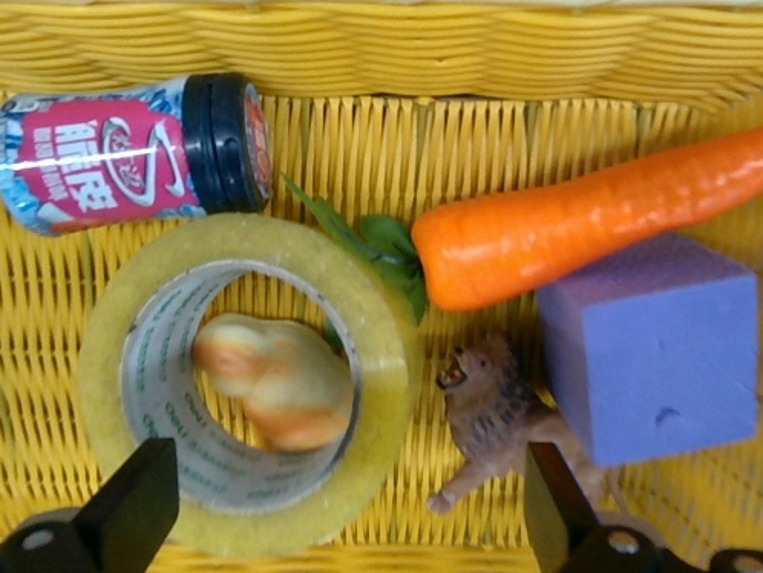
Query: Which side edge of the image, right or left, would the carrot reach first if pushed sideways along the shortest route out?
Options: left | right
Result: right
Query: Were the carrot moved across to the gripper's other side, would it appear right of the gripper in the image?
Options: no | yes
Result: no
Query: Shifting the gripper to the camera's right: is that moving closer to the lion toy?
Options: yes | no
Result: yes
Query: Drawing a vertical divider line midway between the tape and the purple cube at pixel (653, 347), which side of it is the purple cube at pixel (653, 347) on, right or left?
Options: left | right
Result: right
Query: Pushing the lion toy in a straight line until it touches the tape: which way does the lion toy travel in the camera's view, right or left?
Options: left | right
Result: left
